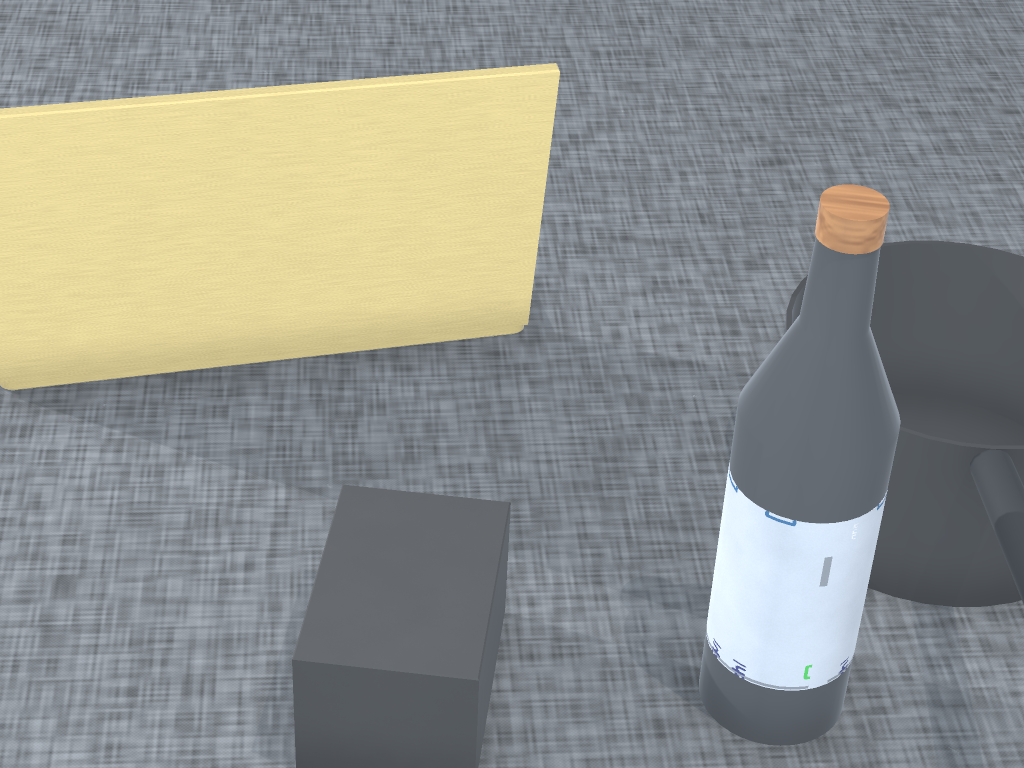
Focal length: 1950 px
**Distance from the bottle at (804, 497) to the laptop at (269, 222)?**
Around 40.5 centimetres

**Looking at the picture, what's the actual width of the bottle at (804, 497)?**
Around 7.4 centimetres

**Of the laptop at (269, 222) and the box at (401, 632), which is a longer way from the camera?**
The laptop

**What's the depth to the bottle at (804, 497)?**
Around 89.7 centimetres

